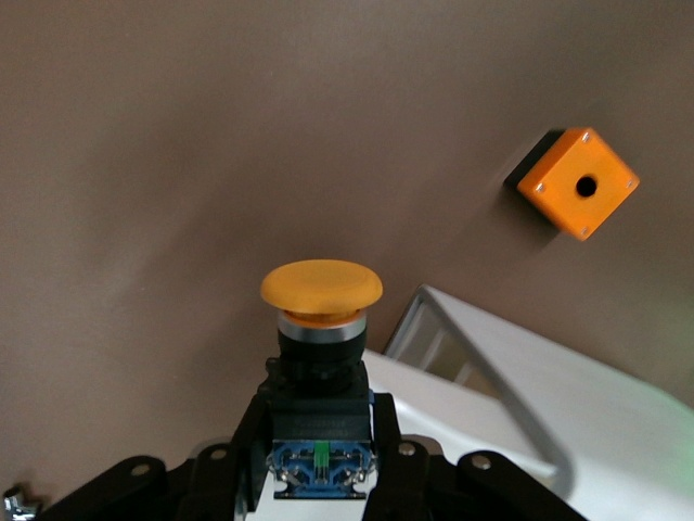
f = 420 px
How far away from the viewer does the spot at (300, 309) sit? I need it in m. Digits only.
0.13
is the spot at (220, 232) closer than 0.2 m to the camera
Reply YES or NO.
NO.
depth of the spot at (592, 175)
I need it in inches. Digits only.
15
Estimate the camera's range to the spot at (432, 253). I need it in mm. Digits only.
456
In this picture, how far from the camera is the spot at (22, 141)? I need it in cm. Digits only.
39
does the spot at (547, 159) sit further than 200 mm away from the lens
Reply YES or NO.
YES.
